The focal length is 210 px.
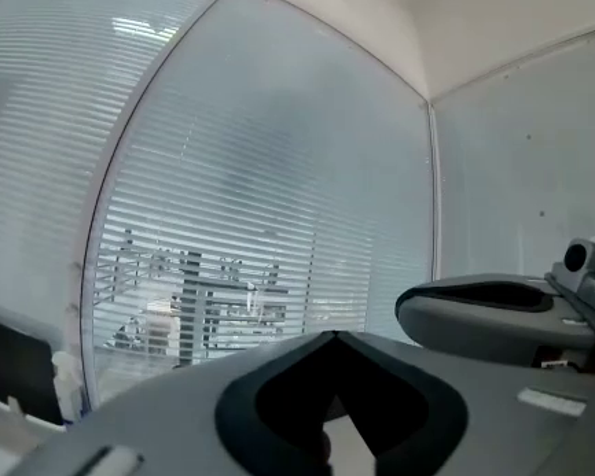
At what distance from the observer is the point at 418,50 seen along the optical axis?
96.7cm

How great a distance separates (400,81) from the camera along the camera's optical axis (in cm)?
82.7

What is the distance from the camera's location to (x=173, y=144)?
45.1cm

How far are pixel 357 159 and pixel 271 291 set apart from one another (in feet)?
1.681

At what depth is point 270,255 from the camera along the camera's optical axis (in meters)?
0.536

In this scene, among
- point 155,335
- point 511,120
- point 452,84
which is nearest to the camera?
point 155,335

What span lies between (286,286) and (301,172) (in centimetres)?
32.2

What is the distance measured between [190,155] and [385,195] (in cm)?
63.3

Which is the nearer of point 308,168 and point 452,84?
point 308,168

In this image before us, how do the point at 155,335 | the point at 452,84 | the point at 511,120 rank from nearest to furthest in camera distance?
1. the point at 155,335
2. the point at 511,120
3. the point at 452,84

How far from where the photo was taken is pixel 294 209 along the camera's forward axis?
56.8 cm

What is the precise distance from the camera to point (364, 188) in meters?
0.672

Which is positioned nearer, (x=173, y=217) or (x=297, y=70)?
(x=173, y=217)

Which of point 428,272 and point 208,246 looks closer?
point 208,246

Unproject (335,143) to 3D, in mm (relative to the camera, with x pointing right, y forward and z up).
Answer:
(119, 636, 314)

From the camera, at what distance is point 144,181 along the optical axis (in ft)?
1.389

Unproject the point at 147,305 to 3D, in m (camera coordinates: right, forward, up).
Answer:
(-0.335, 0.415, -0.147)

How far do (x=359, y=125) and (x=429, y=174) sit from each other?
0.456m

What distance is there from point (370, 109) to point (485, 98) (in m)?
0.627

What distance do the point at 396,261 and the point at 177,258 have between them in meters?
0.690

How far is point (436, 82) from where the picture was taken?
2.888 feet

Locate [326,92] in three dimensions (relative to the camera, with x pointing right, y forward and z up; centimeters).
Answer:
(8.5, 63.4, 51.4)

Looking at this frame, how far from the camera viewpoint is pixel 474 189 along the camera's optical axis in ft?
2.268
